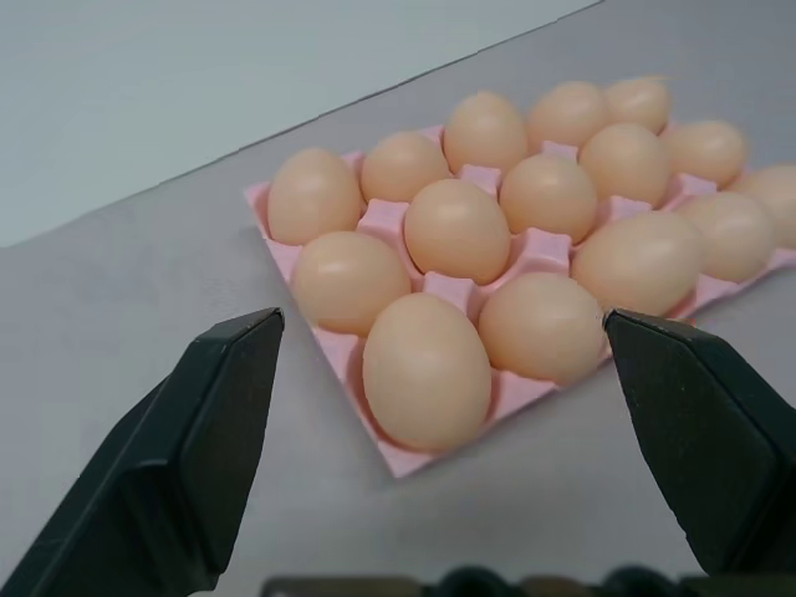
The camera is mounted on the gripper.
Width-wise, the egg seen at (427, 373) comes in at 1.5 inches.
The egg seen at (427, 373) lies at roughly 5.3 inches from the camera.
